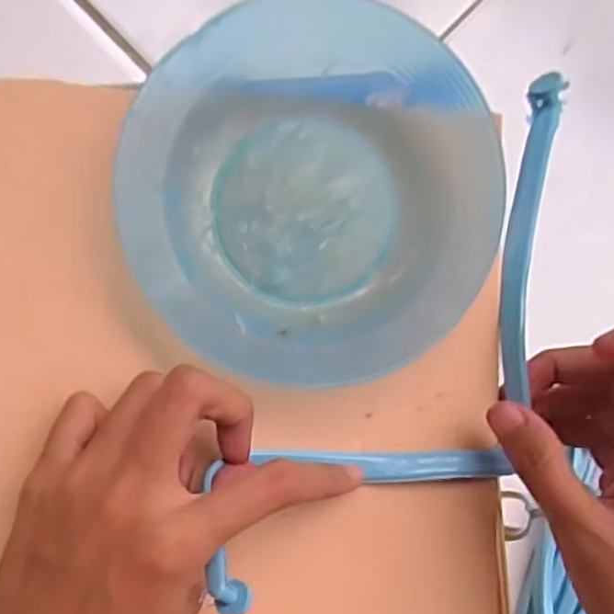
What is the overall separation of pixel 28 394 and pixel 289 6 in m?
0.16

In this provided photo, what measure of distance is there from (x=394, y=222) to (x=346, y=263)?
0.02 meters

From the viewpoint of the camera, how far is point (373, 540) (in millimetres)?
245

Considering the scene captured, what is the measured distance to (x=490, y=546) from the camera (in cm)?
24.8

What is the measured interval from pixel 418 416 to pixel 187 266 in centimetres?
10.1

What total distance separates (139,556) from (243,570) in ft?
0.19

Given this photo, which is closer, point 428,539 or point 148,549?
point 148,549

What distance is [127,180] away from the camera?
23.7 centimetres

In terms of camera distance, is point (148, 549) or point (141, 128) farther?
point (141, 128)

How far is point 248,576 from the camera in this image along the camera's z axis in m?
0.23

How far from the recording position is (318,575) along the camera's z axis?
0.788 feet

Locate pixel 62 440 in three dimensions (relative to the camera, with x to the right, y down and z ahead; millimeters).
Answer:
(-84, 46, 221)

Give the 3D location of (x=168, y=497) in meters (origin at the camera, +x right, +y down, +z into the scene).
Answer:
(-0.043, 0.060, 0.200)

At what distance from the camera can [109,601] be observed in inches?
7.28

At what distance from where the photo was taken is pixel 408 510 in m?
0.25

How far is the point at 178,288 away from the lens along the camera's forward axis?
23.7cm

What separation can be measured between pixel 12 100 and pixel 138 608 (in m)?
0.18

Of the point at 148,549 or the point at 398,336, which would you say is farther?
the point at 398,336

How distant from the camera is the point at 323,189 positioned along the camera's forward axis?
26.4 cm

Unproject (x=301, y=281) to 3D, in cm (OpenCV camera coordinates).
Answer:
(-0.3, -0.7, 25.8)

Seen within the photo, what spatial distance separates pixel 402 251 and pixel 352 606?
13.4cm
